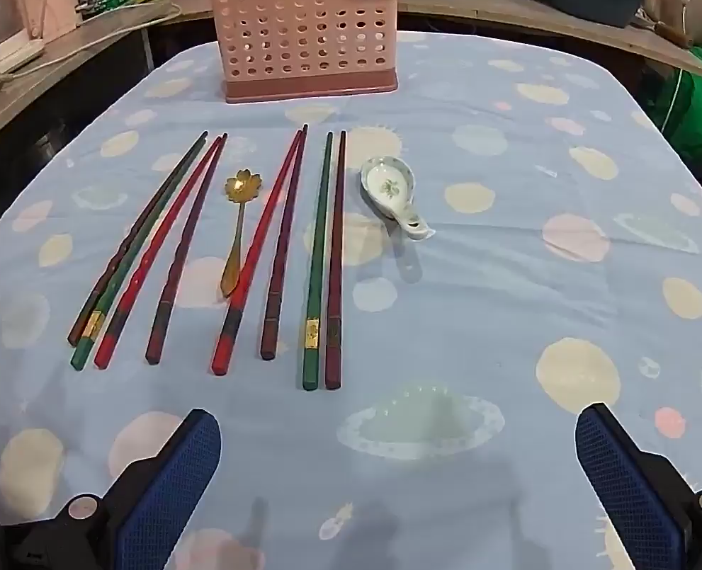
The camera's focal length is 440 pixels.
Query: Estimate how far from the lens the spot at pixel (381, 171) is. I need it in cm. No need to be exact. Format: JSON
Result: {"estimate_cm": 32}
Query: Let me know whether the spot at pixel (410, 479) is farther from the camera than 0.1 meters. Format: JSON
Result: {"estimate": true}
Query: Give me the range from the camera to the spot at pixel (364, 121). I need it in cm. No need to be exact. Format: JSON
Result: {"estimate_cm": 38}
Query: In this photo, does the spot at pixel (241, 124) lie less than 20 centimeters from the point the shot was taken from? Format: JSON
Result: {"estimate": false}
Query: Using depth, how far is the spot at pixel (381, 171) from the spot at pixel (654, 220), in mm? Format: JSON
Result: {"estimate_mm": 218}
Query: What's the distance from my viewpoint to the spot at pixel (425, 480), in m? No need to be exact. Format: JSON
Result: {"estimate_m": 0.18}
